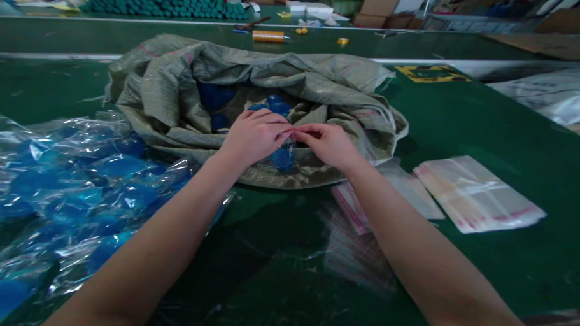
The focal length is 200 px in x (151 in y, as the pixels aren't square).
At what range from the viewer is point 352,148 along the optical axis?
1.008ft

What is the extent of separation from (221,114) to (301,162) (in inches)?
10.01

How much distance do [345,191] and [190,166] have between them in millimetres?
298

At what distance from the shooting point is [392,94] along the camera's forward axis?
2.208 feet

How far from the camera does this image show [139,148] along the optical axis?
408mm

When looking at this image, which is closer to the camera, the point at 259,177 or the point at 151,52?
the point at 259,177

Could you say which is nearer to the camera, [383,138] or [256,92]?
[383,138]

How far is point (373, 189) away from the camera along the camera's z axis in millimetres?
281

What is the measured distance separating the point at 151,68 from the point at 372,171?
21.39 inches

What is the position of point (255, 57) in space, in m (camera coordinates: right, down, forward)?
(-0.103, -0.415, 0.542)

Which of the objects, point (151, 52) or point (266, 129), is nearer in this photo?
point (266, 129)

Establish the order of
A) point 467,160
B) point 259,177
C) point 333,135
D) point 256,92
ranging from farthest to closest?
point 256,92 > point 467,160 > point 259,177 > point 333,135

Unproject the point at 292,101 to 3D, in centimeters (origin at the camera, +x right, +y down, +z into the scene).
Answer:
(0.7, -25.0, 58.4)

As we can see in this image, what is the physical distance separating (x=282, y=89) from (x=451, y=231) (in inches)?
23.63

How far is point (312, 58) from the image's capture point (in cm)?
66.4

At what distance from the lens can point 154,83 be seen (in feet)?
1.271

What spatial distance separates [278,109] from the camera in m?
0.531

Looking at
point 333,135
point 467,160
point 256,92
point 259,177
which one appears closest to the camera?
point 333,135

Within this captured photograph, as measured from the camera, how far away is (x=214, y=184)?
0.263 metres

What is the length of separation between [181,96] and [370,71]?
0.563 meters

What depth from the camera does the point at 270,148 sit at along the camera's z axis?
28.8cm

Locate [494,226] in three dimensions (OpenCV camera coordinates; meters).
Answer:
(0.322, 0.130, 0.343)

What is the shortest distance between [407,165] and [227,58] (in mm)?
610
